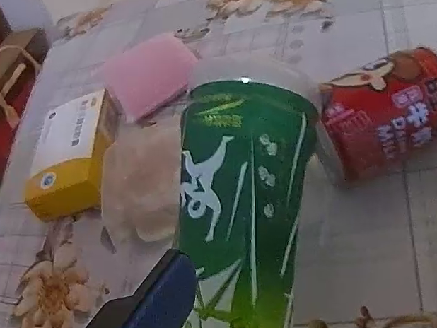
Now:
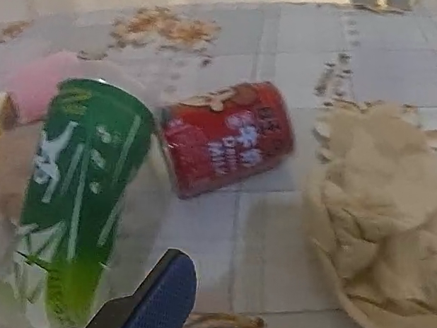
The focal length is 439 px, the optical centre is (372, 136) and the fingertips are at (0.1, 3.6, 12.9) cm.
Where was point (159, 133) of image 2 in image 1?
[318, 124]
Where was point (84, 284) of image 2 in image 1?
[273, 325]
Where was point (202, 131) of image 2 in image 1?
[367, 114]
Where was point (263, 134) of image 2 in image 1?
[433, 110]
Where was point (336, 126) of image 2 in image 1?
out of view
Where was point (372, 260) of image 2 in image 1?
out of view
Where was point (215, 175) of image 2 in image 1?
[384, 160]
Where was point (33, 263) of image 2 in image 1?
[209, 316]
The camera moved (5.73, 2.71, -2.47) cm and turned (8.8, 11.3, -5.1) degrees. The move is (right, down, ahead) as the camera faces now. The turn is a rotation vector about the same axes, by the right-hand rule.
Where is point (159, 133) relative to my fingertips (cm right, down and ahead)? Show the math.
Same point in image 1: (318, 124)
Lens distortion: too large to triangulate
Depth ≈ 25.8 cm
Right of the camera ≈ -13.7 cm
Down from the camera ≈ -0.2 cm
From the fingertips = (right, down, depth) − fingertips = (-13.7, -0.2, 25.8) − (0.1, 3.6, 12.9) = (-13.8, -3.8, 12.9) cm
Between the fingers? no
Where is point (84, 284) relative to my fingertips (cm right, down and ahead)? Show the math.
Same point in image 1: (273, 325)
Lens distortion: too large to triangulate
Depth ≈ 16.9 cm
Right of the camera ≈ -13.9 cm
Down from the camera ≈ 7.1 cm
From the fingertips = (right, down, depth) − fingertips = (-13.9, 7.1, 16.9) − (0.1, 3.6, 12.9) = (-14.0, 3.5, 4.0) cm
Between the fingers? no
